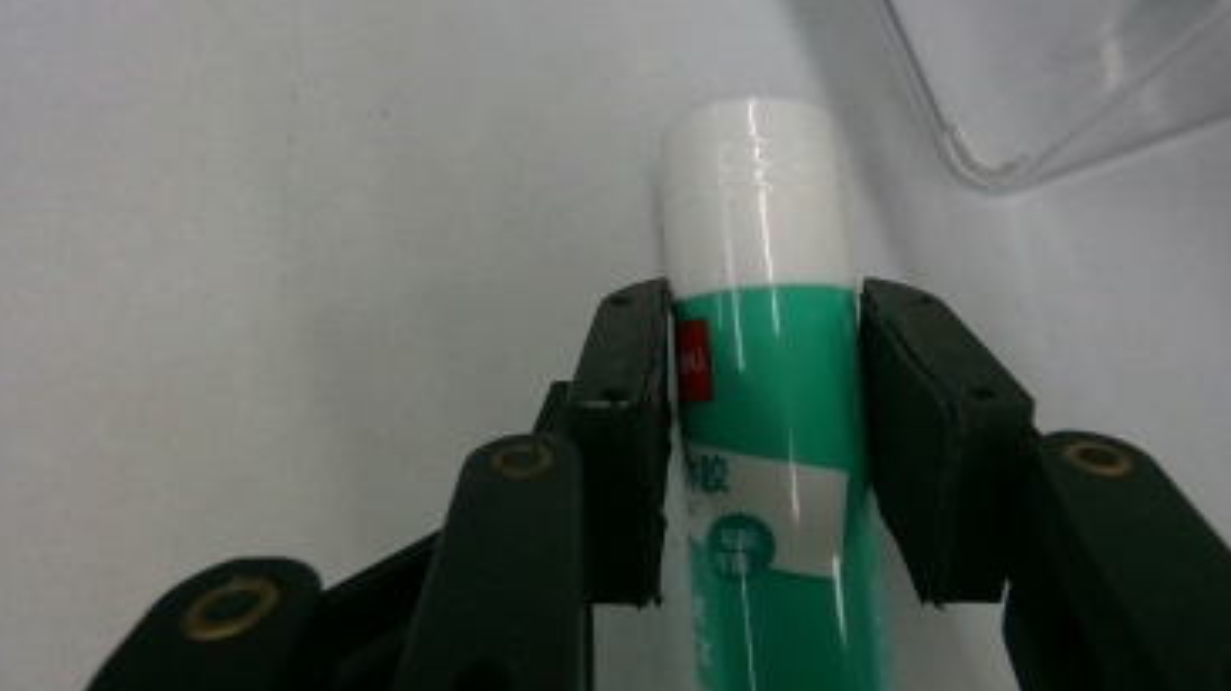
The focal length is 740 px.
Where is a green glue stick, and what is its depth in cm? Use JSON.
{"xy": [787, 581], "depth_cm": 7.3}
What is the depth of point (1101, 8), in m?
0.126
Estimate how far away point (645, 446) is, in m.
0.069
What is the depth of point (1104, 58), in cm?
12.4
